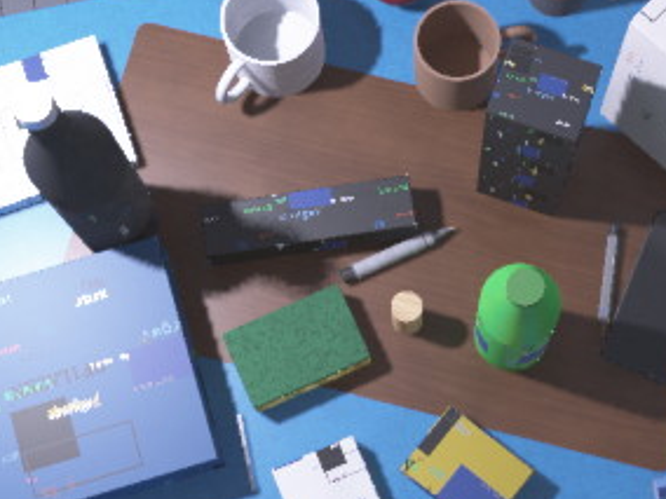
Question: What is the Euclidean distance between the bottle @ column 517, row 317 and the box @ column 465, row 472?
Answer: 0.17 m

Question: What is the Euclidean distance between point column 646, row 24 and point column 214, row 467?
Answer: 0.53 m

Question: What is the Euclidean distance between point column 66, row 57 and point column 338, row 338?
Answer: 0.38 m

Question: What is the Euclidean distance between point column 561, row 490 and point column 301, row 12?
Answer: 0.51 m

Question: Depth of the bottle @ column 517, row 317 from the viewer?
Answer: 1.13 m

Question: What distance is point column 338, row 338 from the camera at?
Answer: 1.26 m

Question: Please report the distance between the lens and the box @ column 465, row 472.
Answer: 1.22 m

